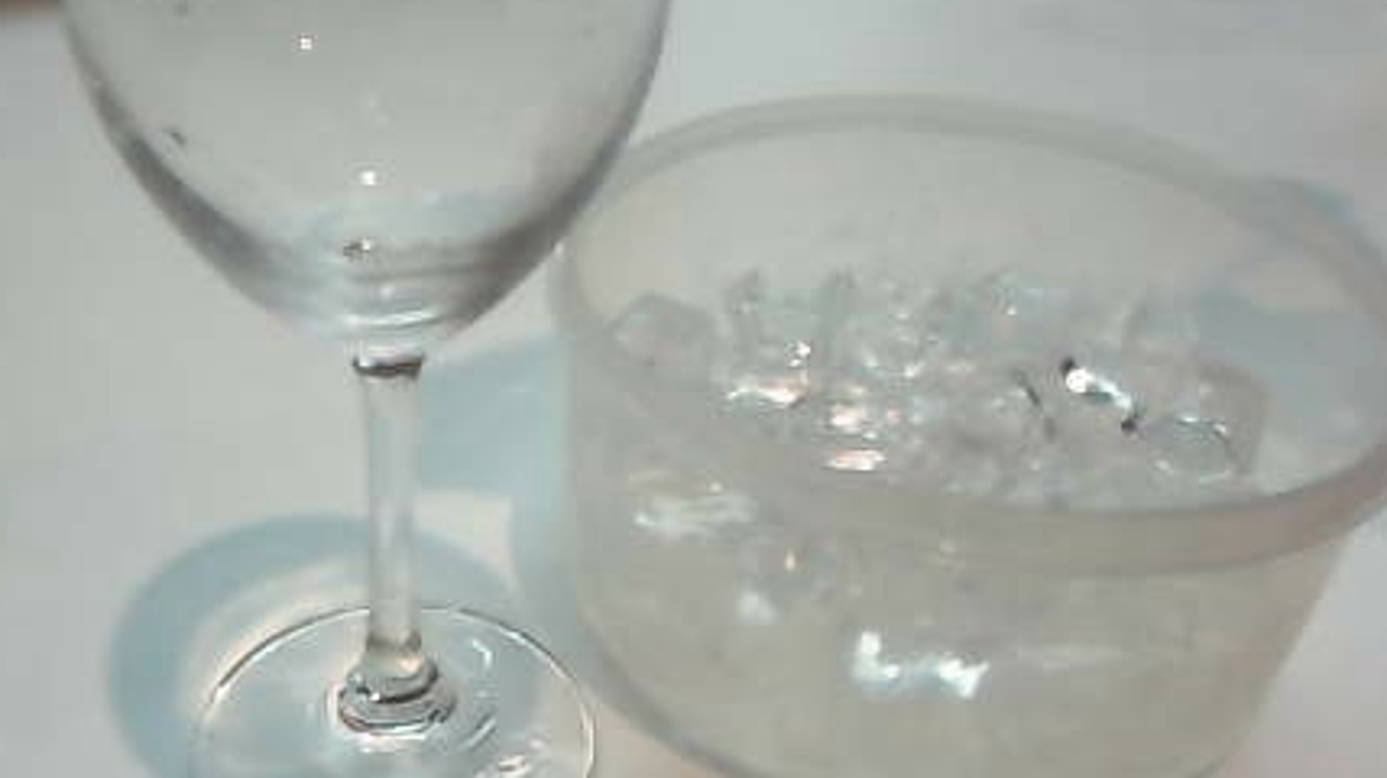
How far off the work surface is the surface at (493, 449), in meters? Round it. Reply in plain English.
The surface at (493, 449) is 0.00 meters above the work surface.

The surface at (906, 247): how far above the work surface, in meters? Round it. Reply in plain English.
Relative to the work surface, the height of the surface at (906, 247) is 0.05 meters.

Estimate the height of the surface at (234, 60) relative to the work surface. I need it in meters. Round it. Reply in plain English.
Relative to the work surface, the height of the surface at (234, 60) is 0.14 meters.

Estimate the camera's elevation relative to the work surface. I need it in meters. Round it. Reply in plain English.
The lens's height over the work surface is 0.21 meters.

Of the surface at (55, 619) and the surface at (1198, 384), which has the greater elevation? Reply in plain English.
Of the surface at (55, 619) and the surface at (1198, 384), the surface at (1198, 384) is higher.

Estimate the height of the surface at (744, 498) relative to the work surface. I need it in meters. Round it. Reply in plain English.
Measured up from the work surface, the surface at (744, 498) is at 0.06 meters.

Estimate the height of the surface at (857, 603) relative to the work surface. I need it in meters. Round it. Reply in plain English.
Measured up from the work surface, the surface at (857, 603) is at 0.05 meters.

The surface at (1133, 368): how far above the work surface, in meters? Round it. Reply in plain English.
The surface at (1133, 368) is 0.04 meters above the work surface.

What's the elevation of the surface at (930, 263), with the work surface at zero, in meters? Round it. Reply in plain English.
The surface at (930, 263) is 0.05 meters above the work surface.

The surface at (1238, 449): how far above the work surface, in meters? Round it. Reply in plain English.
Measured up from the work surface, the surface at (1238, 449) is at 0.05 meters.

